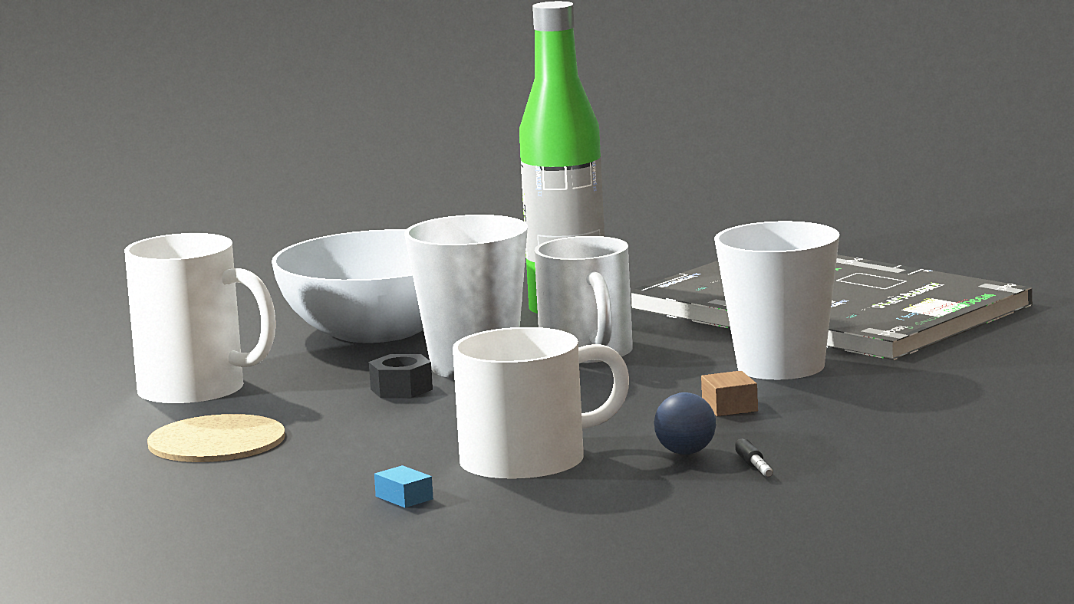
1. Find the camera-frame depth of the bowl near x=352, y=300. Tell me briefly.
Looks like 225 cm.
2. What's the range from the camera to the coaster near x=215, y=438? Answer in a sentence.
I'd say 208 cm.
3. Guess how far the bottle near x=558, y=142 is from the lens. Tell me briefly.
Approximately 231 cm.
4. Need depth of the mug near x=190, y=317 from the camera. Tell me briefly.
Close to 216 cm.
